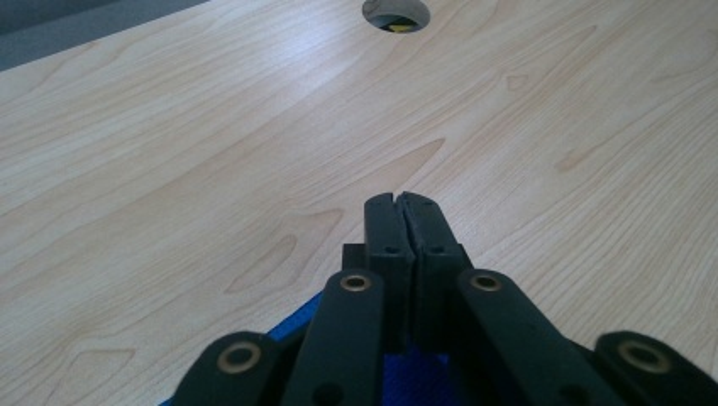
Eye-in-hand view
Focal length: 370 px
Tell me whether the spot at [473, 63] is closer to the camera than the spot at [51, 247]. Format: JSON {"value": false}
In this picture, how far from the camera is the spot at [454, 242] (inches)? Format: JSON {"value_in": 3.5}
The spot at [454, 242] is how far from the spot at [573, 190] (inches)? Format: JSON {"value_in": 5.3}
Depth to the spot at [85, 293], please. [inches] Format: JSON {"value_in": 5.7}
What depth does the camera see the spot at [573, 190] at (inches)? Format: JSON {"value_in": 7.5}
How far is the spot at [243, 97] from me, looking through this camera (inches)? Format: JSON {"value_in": 8.2}
